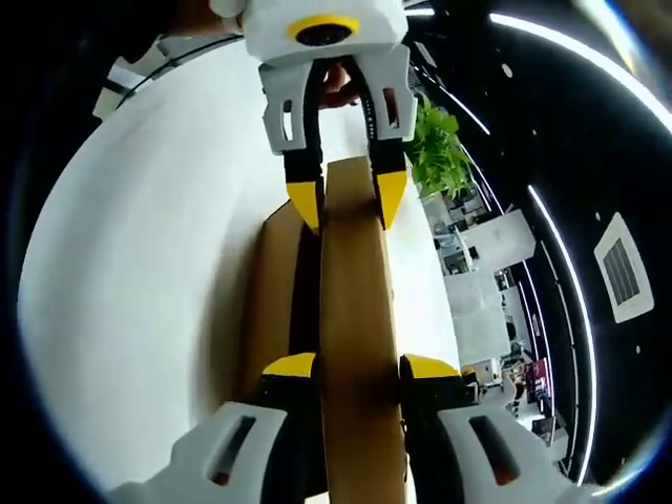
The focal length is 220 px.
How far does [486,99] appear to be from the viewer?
120.54 inches

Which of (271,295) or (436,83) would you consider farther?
(436,83)

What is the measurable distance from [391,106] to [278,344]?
18.7 centimetres

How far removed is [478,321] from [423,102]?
959 millimetres

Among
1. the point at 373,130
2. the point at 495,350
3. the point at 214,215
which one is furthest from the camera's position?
the point at 495,350

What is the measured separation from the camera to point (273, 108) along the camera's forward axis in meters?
0.113

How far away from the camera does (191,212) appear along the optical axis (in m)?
0.191

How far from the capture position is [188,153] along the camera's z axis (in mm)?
198

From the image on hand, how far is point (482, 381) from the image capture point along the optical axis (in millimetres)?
2133

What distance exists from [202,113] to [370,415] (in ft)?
1.306

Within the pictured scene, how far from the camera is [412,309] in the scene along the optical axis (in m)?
0.560

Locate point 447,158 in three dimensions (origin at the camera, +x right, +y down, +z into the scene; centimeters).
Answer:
(30.1, -30.8, 59.7)

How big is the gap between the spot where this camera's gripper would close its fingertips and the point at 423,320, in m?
0.525

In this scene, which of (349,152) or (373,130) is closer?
(373,130)

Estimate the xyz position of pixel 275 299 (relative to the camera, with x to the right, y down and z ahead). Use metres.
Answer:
(-0.067, 0.038, 0.184)

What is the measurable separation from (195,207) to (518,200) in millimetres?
5988

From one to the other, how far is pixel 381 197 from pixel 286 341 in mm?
124

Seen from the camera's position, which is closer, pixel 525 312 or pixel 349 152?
pixel 349 152

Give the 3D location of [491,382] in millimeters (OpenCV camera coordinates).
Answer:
(1794, 1616, 2063)

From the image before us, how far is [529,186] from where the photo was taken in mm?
3408

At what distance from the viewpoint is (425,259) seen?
826 millimetres

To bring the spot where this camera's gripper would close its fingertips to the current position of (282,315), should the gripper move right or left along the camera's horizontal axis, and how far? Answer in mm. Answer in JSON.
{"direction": "left", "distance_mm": 66}

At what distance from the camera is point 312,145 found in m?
0.131

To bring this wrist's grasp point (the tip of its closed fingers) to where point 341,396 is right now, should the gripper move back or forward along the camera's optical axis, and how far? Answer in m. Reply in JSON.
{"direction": "back", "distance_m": 0.030}

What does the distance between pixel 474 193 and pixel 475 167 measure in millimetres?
756

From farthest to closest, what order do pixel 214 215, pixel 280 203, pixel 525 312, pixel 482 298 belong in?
pixel 525 312, pixel 482 298, pixel 280 203, pixel 214 215

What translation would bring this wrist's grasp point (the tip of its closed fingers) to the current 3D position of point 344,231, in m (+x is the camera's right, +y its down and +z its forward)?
(-0.016, -0.073, 0.030)
